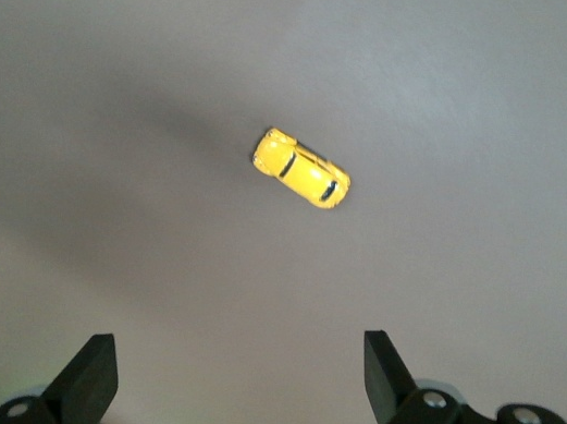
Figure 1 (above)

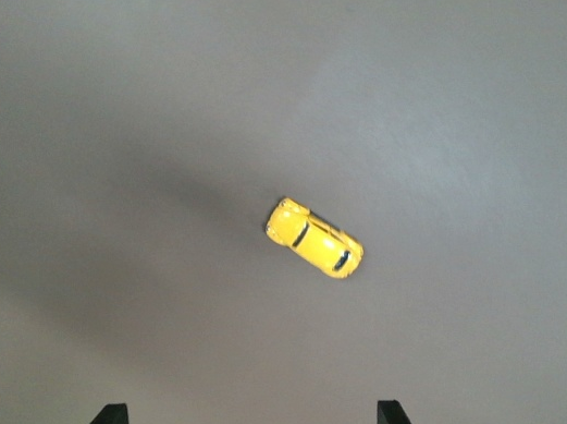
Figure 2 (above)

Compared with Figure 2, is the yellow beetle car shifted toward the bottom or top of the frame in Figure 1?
Top
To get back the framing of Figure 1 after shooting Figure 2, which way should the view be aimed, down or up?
Down
